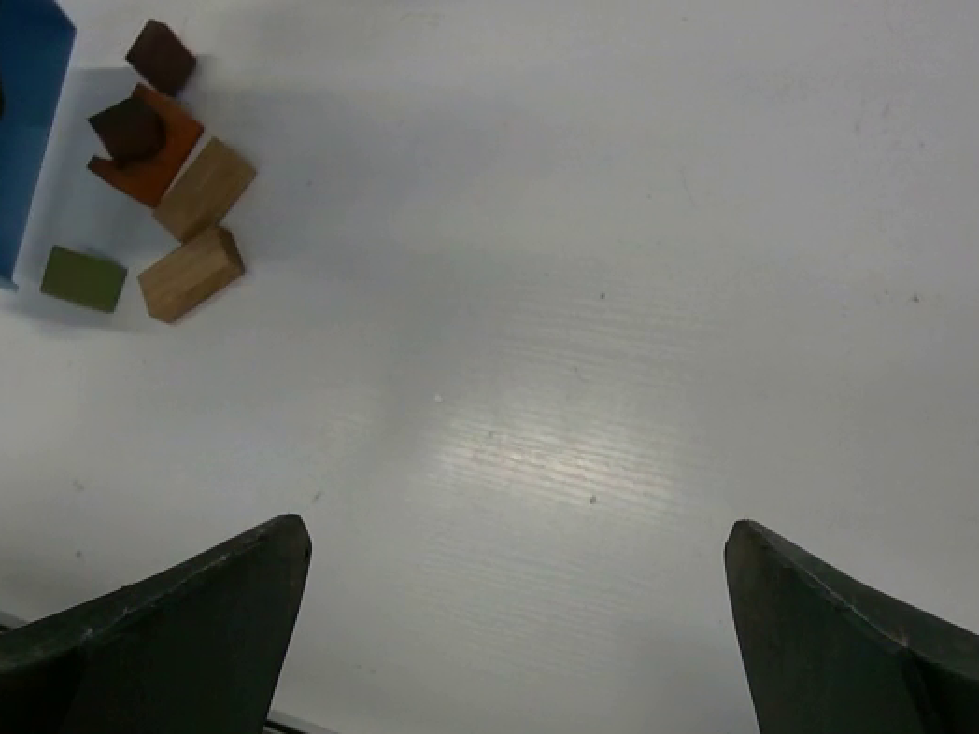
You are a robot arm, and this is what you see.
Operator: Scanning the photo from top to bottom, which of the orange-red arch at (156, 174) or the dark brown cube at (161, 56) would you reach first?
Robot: The dark brown cube.
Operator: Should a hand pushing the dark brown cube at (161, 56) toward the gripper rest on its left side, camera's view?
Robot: Yes.
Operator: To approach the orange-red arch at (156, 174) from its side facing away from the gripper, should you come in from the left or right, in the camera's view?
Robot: Left.
